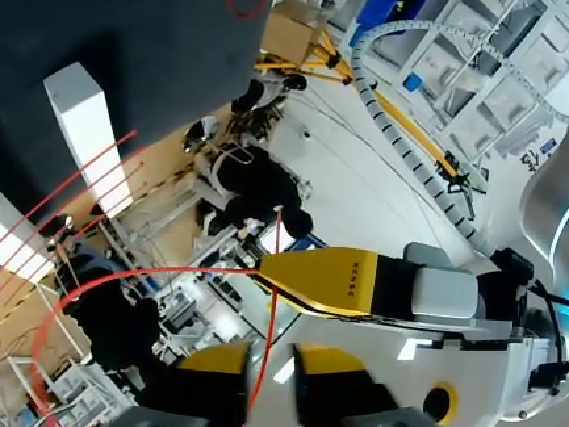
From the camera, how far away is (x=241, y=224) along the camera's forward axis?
205.3cm

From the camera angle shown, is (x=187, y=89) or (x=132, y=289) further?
(x=132, y=289)

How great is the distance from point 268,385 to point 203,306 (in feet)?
7.249

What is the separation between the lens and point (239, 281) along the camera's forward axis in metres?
5.632

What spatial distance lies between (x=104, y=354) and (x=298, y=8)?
2235 millimetres

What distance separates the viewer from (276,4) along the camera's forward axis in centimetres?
121.5

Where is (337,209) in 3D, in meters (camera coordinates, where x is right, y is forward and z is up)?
(0.653, 3.407, 0.051)

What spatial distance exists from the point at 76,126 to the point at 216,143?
2.218 m

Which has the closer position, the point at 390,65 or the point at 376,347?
the point at 390,65

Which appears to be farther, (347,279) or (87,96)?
(87,96)

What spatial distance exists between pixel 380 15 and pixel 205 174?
1793 mm

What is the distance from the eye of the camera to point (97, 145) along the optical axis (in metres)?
0.318

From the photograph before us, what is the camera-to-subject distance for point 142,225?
240.7cm

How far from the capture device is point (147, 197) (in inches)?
84.49

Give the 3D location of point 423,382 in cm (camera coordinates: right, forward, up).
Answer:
(9.0, 13.6, -10.6)

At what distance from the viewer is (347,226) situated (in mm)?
3480

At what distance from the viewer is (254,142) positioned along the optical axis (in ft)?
8.825
